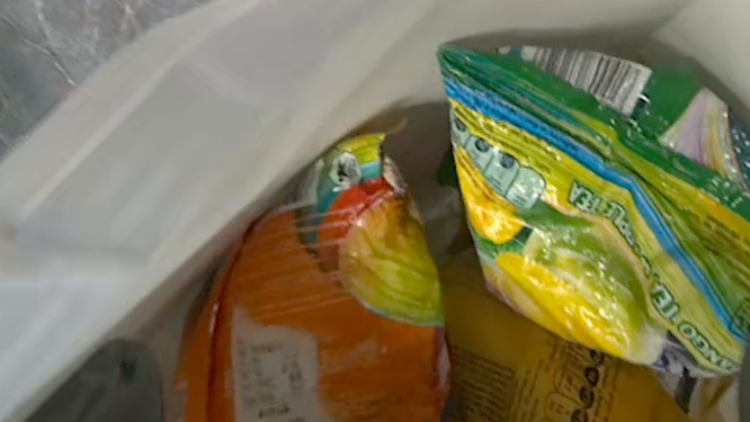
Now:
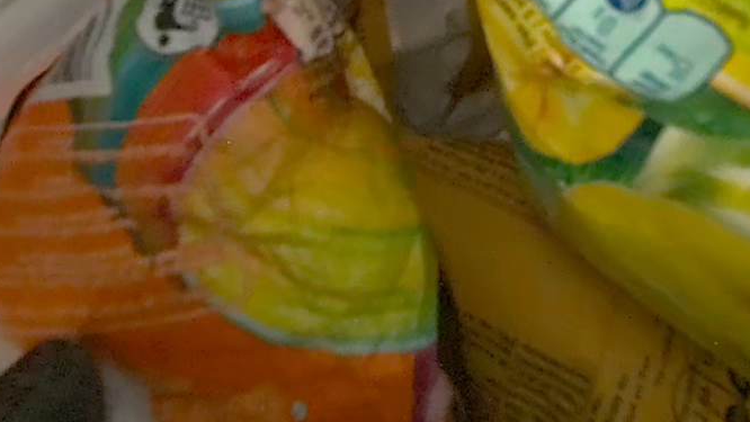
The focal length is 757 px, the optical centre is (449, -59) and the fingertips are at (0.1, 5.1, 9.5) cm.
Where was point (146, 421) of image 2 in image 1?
[314, 360]
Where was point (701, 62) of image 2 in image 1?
[536, 188]
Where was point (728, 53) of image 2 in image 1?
[545, 185]
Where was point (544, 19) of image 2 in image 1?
[480, 174]
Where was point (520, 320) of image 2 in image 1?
[481, 345]
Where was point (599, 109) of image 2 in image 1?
[506, 219]
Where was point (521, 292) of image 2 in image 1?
[482, 332]
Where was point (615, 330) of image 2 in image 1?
[527, 346]
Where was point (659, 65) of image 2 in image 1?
[521, 190]
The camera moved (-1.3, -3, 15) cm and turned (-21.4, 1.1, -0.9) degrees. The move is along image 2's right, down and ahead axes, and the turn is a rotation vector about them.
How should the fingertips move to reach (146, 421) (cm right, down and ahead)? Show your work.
Match in image 1: (314, 360)
Lens distortion: small, but non-square pixels can throw off triangulation
Depth ≈ 9.7 cm
Right of the camera ≈ -3.9 cm
Down from the camera ≈ 5.7 cm
From the fingertips = (right, down, depth) − fingertips = (-3.9, 5.7, 9.7) − (0.1, 5.1, 9.5) = (-4.0, 0.6, 0.2) cm
Between the fingers? maybe
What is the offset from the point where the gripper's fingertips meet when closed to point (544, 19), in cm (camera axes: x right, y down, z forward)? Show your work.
Match in image 1: (480, 174)
Lens distortion: small, but non-square pixels can throw off triangulation
Depth ≈ 8.5 cm
Right of the camera = (x − centre x) × depth / focal length = (544 − 449) × 8.5 / 757 = 1.1 cm
Down from the camera = (y − centre y) × depth / focal length = (19 − (-59)) × 8.5 / 757 = 0.9 cm
From the fingertips = (right, down, depth) − fingertips = (1.1, 0.9, 8.5) − (0.1, 5.1, 9.5) = (1.0, -4.2, -1.0) cm
Between the fingers? no
